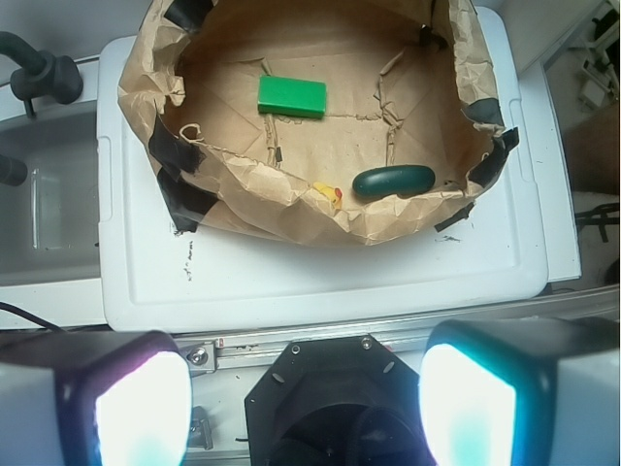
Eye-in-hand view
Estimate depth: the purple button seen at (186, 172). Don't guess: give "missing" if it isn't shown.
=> missing
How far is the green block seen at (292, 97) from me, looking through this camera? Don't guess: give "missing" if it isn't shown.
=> 29.6 centimetres
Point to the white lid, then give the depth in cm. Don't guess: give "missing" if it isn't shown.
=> (320, 276), 30.3 centimetres
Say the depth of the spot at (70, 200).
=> 33.1 centimetres
